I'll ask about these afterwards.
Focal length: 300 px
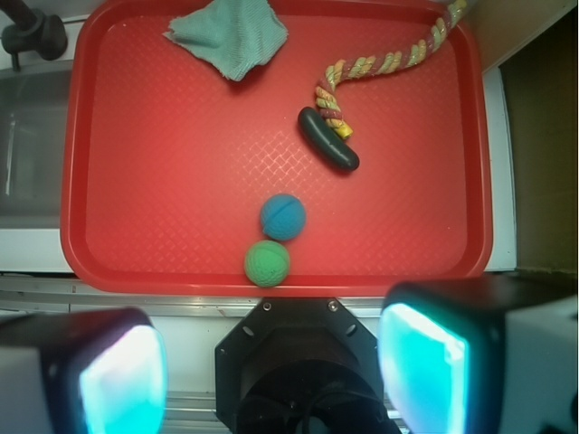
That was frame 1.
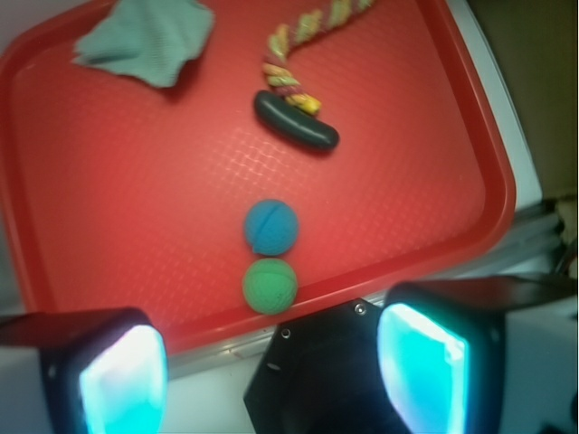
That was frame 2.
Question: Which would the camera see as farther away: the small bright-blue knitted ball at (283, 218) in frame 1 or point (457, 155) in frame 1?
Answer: point (457, 155) in frame 1

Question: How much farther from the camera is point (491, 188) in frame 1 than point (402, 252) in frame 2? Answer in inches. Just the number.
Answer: 2.1

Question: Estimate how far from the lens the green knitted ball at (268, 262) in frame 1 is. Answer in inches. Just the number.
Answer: 9.7

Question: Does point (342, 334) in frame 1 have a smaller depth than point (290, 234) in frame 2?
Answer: No

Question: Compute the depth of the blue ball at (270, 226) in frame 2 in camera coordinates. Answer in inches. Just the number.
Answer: 8.1

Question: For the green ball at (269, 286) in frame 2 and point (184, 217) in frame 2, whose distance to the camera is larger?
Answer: point (184, 217) in frame 2

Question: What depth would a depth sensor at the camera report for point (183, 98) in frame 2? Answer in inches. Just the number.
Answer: 9.5

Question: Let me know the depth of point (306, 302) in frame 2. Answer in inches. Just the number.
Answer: 8.9

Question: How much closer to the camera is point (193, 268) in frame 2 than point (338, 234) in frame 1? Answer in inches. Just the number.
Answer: 1.8

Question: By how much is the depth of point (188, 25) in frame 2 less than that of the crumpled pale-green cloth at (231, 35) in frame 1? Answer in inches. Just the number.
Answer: 2.0

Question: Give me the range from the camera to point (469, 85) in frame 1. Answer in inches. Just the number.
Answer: 11.3

